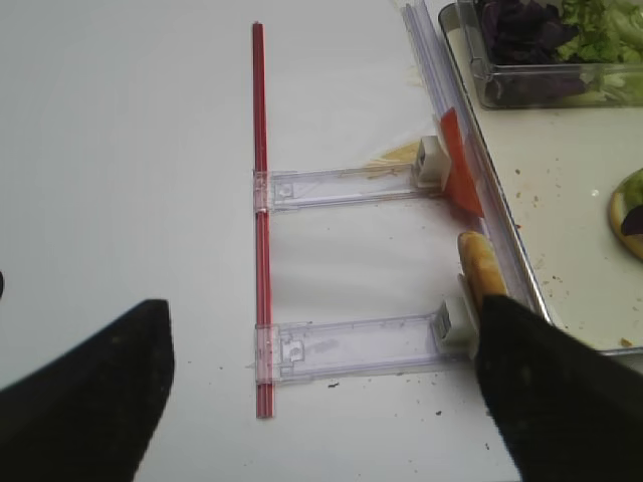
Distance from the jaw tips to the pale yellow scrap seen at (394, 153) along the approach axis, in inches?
Something like 12.4 in.

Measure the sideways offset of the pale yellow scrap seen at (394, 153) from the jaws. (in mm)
It's 64 mm right.

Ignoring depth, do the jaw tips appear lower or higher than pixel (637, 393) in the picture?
In the picture, the jaw tips appear higher than pixel (637, 393).

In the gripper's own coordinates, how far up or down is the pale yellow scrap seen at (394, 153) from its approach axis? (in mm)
Move the gripper 33 mm down.

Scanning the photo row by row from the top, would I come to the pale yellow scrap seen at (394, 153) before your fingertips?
Yes.

